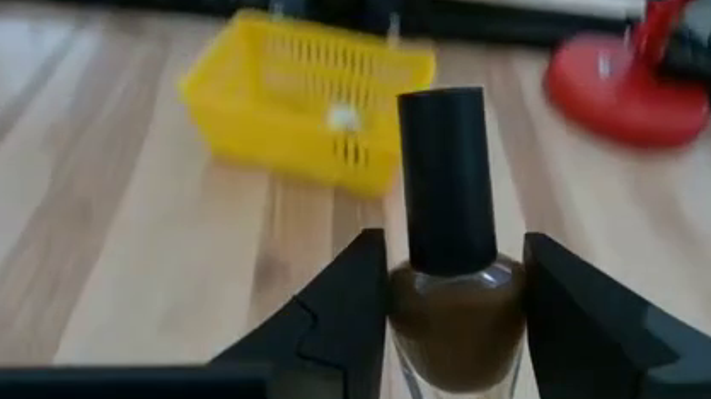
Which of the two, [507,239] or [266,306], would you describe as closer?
[266,306]

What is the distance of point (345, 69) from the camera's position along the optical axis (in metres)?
0.426

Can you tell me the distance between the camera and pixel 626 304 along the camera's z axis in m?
0.072

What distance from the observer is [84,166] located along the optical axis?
0.378 meters

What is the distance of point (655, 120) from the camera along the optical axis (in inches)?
17.21

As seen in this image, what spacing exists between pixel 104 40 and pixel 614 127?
440mm

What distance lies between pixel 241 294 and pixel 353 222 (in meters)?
0.086

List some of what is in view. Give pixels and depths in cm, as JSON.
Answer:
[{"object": "bottle", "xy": [449, 297], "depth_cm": 9.2}]

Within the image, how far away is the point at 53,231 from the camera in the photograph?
13.37 inches

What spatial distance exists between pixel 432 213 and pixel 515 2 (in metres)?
0.551

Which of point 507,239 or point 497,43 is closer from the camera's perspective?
point 507,239

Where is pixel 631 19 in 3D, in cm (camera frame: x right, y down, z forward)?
(30.5, -19.8, 57.2)

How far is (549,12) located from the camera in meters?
0.566

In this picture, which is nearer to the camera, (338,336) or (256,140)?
(338,336)

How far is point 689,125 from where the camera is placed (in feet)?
1.445

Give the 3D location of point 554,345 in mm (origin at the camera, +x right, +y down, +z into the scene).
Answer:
(30, 22, 81)

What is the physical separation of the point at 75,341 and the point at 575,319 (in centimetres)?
28.2

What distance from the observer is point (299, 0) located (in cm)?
51.0
